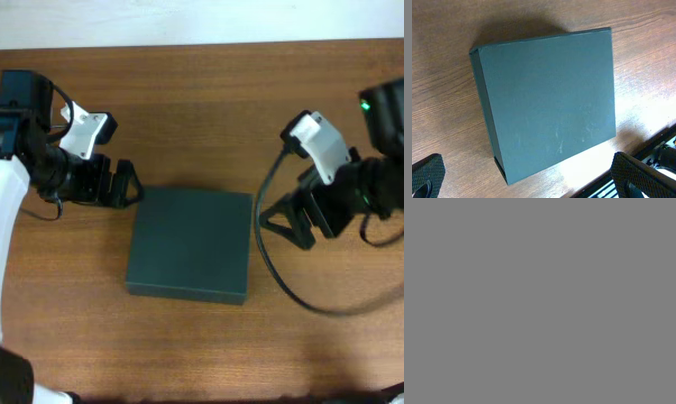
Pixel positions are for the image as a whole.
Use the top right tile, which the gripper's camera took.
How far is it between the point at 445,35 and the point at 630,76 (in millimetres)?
400

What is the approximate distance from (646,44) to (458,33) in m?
0.42

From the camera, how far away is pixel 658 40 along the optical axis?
0.47 meters

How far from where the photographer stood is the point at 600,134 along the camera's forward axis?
0.990 feet

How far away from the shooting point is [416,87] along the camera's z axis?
0.23 m

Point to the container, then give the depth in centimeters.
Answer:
[548,102], 24.1 centimeters

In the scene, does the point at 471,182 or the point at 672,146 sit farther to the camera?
the point at 672,146

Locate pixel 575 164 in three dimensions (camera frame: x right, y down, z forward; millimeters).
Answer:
(69, 146, 404)

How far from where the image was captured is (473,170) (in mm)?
293

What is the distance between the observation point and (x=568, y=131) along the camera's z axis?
267 millimetres

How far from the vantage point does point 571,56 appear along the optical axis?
248 mm

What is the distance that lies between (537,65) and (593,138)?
0.507 ft

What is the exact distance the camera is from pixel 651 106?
502 millimetres

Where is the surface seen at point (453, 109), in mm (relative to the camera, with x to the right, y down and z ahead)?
(-139, 16, 261)

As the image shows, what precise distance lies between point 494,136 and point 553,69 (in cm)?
11.7

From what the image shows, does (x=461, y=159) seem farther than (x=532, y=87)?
Yes

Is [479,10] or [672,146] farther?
[672,146]

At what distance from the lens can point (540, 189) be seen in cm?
36.9
